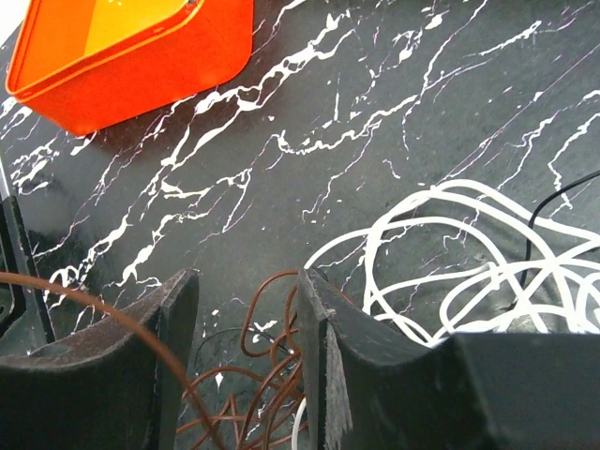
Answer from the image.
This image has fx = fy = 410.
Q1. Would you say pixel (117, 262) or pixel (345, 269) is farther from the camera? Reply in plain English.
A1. Out of pixel (117, 262) and pixel (345, 269), the one further from the camera is pixel (117, 262).

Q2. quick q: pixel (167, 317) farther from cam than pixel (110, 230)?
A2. no

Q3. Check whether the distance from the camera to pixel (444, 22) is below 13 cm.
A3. no

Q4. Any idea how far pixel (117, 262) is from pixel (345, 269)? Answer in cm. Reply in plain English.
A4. Pixel (117, 262) and pixel (345, 269) are 15.8 cm apart.

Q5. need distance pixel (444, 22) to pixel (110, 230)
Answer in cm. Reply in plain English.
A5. The straight-line distance between pixel (444, 22) and pixel (110, 230) is 24.3 cm.

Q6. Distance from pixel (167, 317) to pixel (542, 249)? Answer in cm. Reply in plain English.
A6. Pixel (167, 317) lies at a distance from pixel (542, 249) of about 14.5 cm.

